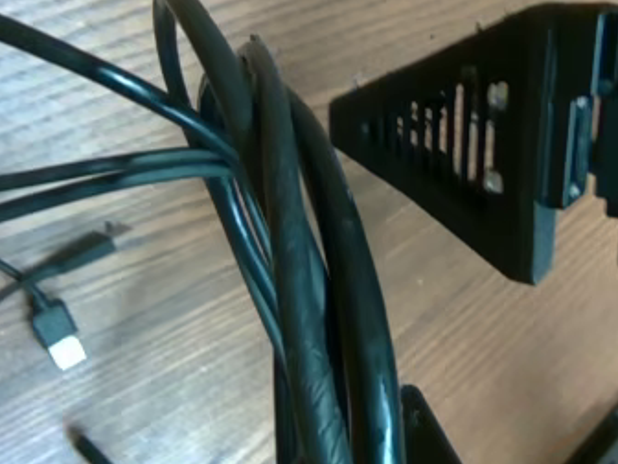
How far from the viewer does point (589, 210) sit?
520 millimetres

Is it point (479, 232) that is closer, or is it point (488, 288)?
point (479, 232)

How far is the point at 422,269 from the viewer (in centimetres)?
41.2

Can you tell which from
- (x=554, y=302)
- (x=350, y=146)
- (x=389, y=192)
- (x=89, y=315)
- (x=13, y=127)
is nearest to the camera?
(x=350, y=146)

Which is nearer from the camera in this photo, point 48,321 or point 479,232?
point 479,232

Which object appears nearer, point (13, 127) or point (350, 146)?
point (350, 146)

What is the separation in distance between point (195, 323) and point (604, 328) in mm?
403

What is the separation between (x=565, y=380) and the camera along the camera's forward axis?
50.9cm

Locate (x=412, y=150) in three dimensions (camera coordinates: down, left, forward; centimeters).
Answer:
(-2.4, -3.0, 17.0)

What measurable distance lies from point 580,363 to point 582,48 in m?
0.47

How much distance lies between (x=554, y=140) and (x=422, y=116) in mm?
45

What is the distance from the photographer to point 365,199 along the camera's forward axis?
0.38 metres

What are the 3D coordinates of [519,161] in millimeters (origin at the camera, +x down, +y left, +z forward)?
(-17, -49, 134)

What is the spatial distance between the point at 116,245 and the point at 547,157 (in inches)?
8.95

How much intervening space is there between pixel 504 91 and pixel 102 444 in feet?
0.85

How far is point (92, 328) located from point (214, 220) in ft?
0.26

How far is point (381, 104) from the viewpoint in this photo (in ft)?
0.56

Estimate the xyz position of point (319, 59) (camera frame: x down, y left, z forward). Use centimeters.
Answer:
(-10.4, -0.7, 35.8)

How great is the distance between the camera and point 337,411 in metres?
0.07

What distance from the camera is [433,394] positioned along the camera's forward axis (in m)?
0.42

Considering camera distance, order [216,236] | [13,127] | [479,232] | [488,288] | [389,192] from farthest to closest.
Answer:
[488,288], [389,192], [216,236], [13,127], [479,232]

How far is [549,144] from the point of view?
129 millimetres

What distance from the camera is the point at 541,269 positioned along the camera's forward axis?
14.2 cm
